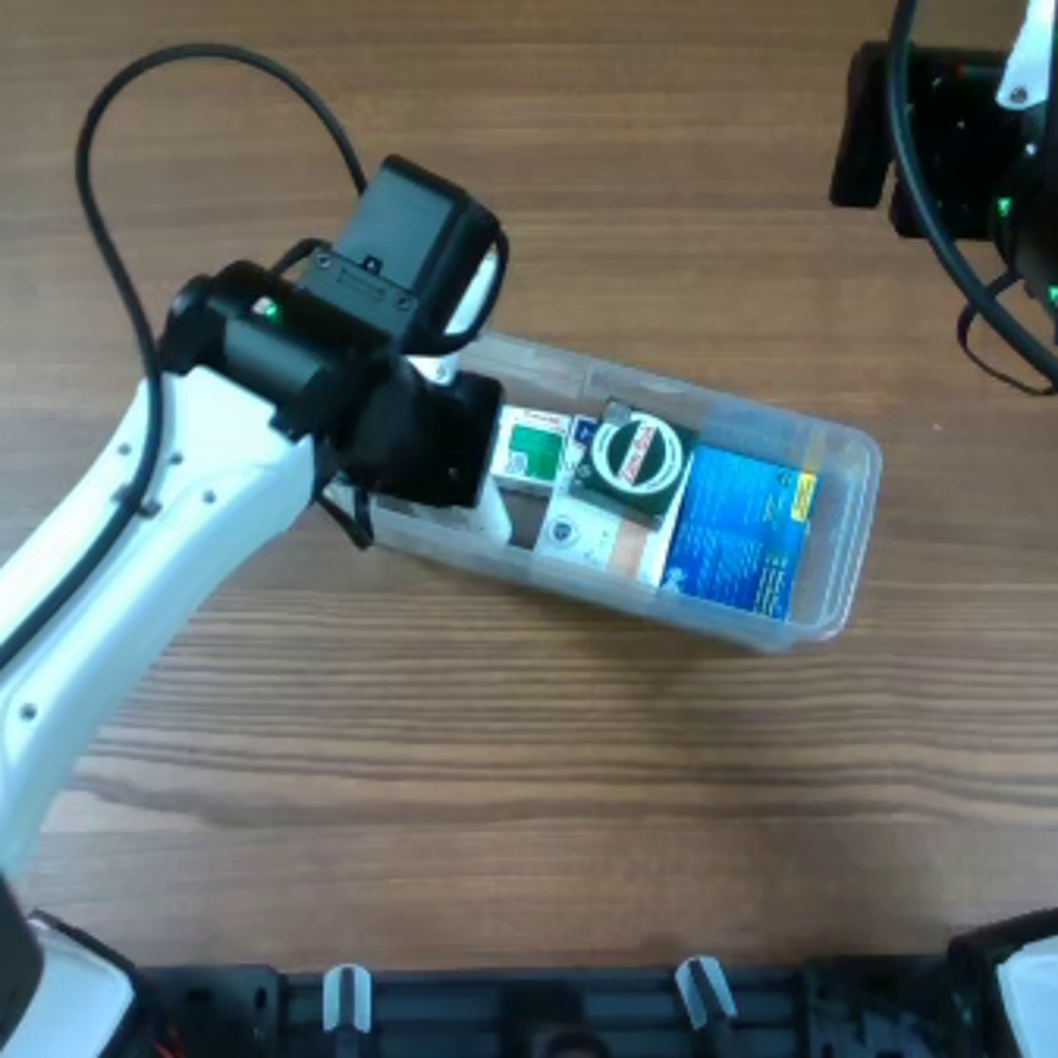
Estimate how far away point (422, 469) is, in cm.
68.5
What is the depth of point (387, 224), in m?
0.570
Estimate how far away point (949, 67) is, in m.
0.531
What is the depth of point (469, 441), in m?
0.682
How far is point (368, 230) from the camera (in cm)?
57.0
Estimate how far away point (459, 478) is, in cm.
68.1
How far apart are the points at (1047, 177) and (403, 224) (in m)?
0.238
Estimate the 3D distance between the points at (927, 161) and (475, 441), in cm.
24.2
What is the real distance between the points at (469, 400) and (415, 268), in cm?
12.6
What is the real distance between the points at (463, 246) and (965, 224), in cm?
20.0
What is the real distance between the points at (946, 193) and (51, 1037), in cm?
51.1
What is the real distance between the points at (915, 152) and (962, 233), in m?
0.042
